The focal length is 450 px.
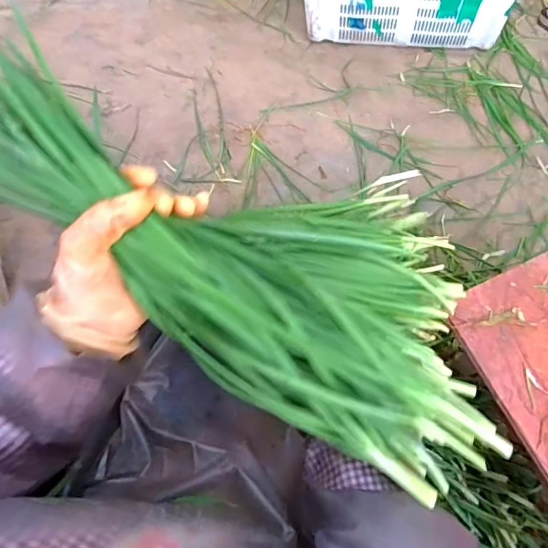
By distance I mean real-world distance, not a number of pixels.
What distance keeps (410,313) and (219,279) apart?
20.1 cm

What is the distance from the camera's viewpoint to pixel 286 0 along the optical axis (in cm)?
152.8

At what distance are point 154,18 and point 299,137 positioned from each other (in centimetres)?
76.7

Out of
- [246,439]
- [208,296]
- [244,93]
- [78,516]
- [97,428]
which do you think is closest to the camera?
[78,516]

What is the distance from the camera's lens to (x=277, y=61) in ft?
4.543

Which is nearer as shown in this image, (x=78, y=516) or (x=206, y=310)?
(x=78, y=516)

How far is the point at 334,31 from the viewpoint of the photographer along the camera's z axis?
1.348 m

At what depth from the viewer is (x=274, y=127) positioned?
50.49 inches

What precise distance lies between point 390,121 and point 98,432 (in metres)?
1.112

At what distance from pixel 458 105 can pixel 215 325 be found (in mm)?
1234

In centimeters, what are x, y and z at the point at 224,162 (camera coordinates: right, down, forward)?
(-13.1, -31.2, 124.0)

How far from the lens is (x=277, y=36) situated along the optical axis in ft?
4.719

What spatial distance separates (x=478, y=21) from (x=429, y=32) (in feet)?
0.493

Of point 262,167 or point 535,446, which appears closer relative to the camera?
point 535,446

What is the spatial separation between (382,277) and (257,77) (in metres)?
1.169

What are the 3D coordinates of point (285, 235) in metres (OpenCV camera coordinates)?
(0.011, -0.033, 0.370)

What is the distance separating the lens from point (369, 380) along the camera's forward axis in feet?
1.100

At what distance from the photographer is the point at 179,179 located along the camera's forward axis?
121.9cm

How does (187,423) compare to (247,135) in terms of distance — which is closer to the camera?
(187,423)

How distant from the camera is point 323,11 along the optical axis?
1293 millimetres

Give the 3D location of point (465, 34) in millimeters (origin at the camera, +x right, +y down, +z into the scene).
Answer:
(607, -762, 1298)

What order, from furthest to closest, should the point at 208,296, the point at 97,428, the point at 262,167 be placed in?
the point at 262,167, the point at 97,428, the point at 208,296

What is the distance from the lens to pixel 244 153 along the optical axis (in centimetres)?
124.3
